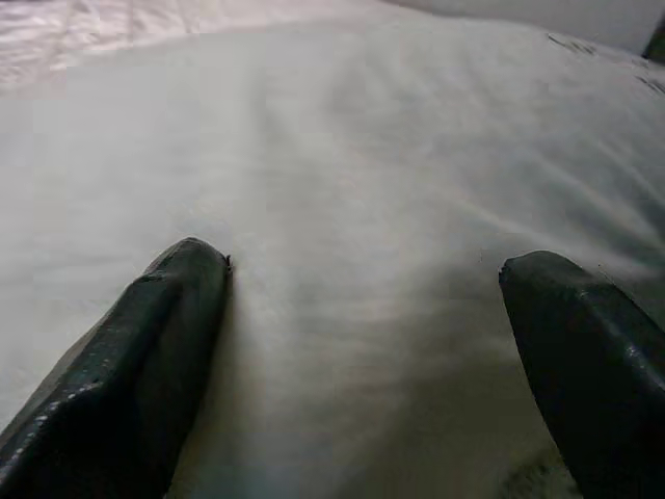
* **estimated depth of pixel 327,71:** 0.176 metres
* **camera-to-pixel 67,389 distance:** 0.055 metres
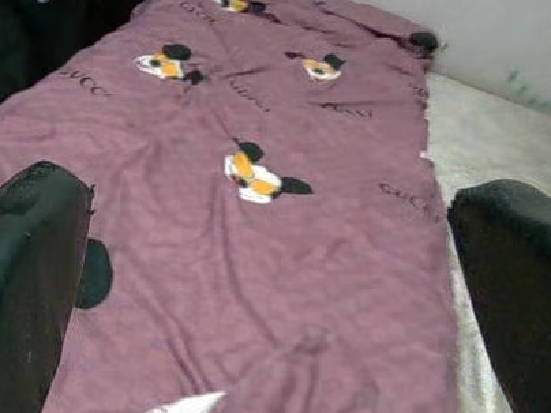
* **estimated depth of pixel 197,19:** 1.071 metres
* **camera-to-pixel 367,117 distance:** 0.969 metres
